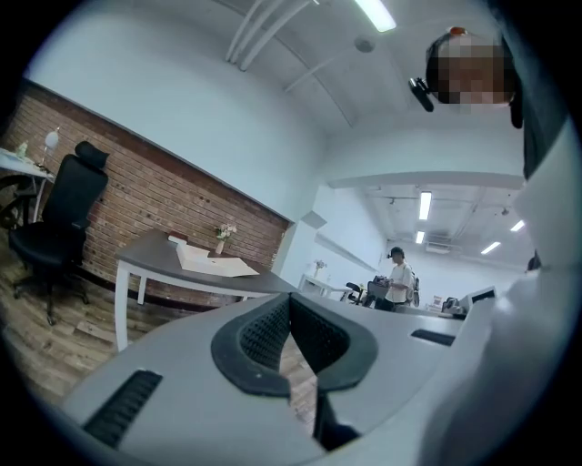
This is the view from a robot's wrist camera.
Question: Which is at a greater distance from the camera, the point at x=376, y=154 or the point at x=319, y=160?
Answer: The point at x=319, y=160

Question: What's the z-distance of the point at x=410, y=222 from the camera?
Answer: About 3.73 m

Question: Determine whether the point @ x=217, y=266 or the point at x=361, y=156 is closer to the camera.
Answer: The point @ x=217, y=266

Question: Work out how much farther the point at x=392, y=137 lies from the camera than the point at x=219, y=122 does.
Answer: About 0.23 m

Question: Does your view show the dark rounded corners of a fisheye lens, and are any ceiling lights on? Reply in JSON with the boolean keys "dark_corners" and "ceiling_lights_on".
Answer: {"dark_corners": true, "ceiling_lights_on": true}

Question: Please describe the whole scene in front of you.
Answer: I'm looking into an office-like room with white walls, a brick-patterned section of wall and a wood-look floor, with my dark gripper jaws in the foreground. A desk with a flat, pale item and a small vase of flowers on it stands near the brick, and a black office chair is at the left. One person stands further back in the room, and another, whose face is pixelated, is close by at the upper right.

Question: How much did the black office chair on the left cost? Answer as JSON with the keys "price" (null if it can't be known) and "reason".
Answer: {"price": null, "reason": "I can see the chair, but nothing in the photo shows what it cost."}

